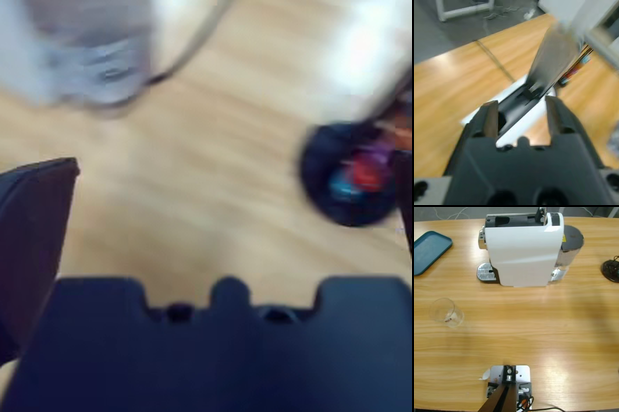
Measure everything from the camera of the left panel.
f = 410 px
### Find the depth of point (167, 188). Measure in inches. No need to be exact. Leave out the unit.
15

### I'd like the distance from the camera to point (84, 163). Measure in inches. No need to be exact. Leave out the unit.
15

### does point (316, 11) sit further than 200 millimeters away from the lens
yes

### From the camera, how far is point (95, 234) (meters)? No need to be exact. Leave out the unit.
0.35

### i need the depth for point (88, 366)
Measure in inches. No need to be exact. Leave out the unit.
2

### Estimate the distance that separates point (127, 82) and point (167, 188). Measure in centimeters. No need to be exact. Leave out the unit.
10

